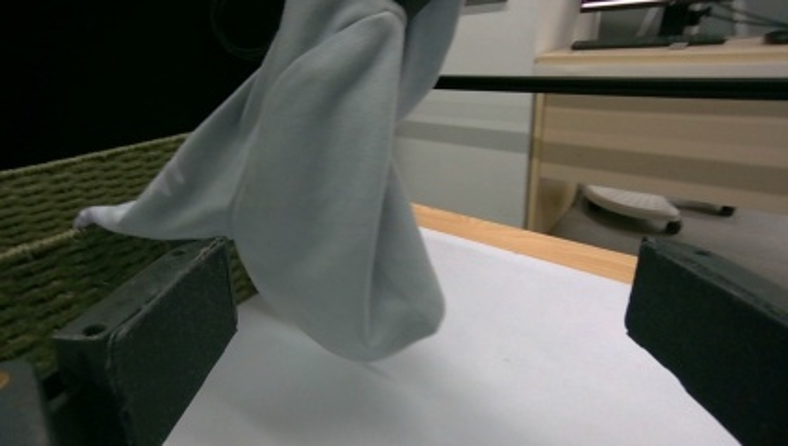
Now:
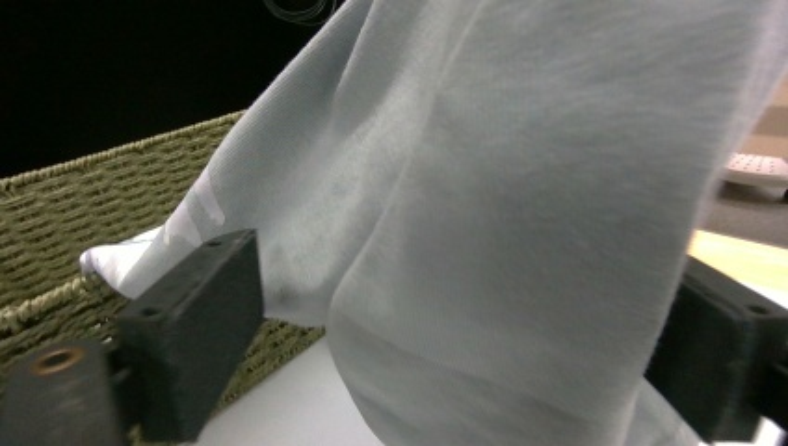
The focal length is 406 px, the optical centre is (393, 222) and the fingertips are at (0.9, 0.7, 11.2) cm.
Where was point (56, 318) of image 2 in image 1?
[56, 255]
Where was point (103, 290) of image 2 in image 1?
[89, 240]
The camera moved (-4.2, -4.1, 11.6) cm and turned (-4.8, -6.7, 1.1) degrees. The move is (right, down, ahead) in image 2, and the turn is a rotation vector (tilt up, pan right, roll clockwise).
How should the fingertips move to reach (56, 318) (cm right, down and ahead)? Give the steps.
Same point in image 1: (56, 255)
Lens distortion: small
Corrected for the turn = (56, 255) rotated by (4.8, 6.7, -1.1) degrees = (131, 225)
Disparity in y = 225 − 318 = -93 px
Pixels from centre = 225 − 222 = 3 px
Depth = (focal length × move down − pixels from centre × move ahead) ÷ disparity = (406 × (-4.1) − 3 × 11.6) ÷ (-93) = (-1664.6 − 34.8) ÷ (-93) = -1699.4 ÷ (-93) = 18.3 cm
Right of the camera ≈ -15.4 cm
Down from the camera ≈ 4.4 cm
From the fingertips = (right, down, depth) − fingertips = (-15.4, 4.4, 18.3) − (0.9, 0.7, 11.2) = (-16.3, 3.7, 7.1) cm
Between the fingers? no
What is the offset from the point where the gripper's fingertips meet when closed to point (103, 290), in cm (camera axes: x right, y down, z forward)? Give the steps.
Same point in image 1: (89, 240)
Lens distortion: small
Corrected for the turn = (89, 240) rotated by (4.8, 6.7, -1.1) degrees = (158, 211)
Disparity in y = 211 − 290 = -79 px
Pixels from centre = 211 − 222 = -11 px
Depth = (focal length × move down − pixels from centre × move ahead) ÷ disparity = (406 × (-4.1) − (-11) × 11.6) ÷ (-79) = (-1664.6 − (-127.6)) ÷ (-79) = -1537 ÷ (-79) = 19.5 cm
Right of the camera ≈ -14.1 cm
Down from the camera ≈ 3.3 cm
From the fingertips = (right, down, depth) − fingertips = (-14.1, 3.3, 19.5) − (0.9, 0.7, 11.2) = (-15.0, 2.6, 8.3) cm
Between the fingers? no
